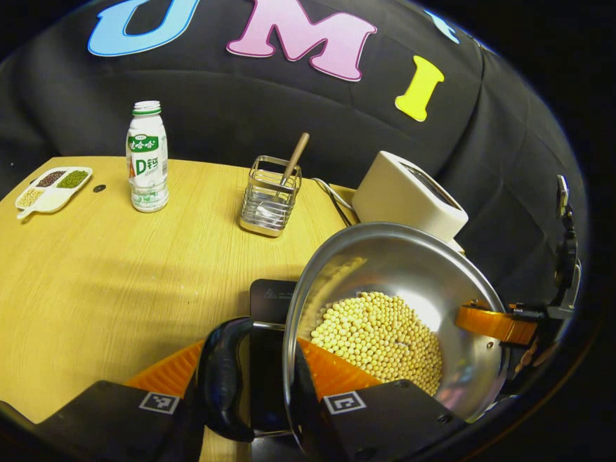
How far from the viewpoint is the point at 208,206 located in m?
0.36

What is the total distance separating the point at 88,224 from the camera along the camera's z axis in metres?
0.23

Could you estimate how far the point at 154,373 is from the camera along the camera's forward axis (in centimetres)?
6.6

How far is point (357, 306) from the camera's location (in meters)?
0.22

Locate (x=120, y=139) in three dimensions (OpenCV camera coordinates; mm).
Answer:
(-476, -297, 396)

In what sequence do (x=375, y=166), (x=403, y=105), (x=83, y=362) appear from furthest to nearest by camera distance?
(x=403, y=105) > (x=375, y=166) > (x=83, y=362)

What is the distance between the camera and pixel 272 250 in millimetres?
333

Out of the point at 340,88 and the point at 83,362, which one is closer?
the point at 83,362

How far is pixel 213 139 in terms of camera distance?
20.12 inches

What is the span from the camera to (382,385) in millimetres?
71

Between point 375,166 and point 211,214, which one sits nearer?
point 211,214

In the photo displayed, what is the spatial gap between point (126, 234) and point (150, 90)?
0.44 meters

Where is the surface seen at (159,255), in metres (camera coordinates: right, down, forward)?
(-0.195, 0.037, 0.250)

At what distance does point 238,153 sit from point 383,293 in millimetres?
523

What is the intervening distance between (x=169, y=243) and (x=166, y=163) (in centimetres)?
14.4

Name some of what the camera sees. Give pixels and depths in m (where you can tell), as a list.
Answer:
- wire basket (267, 205)
- light wooden table (84, 278): 0.170 m
- shiny round steel pot (407, 278): 0.257 m

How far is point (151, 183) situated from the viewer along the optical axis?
26.7 cm

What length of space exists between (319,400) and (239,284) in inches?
8.65
